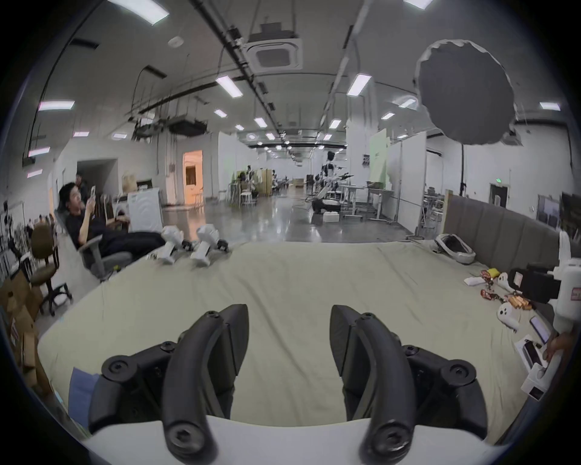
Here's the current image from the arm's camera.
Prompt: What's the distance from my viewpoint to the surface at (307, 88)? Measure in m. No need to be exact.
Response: 5.0 m

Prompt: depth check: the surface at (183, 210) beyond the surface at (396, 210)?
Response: Yes

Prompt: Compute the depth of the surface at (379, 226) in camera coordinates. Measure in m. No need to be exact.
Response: 3.2 m

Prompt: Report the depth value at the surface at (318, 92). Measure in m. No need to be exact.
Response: 5.1 m

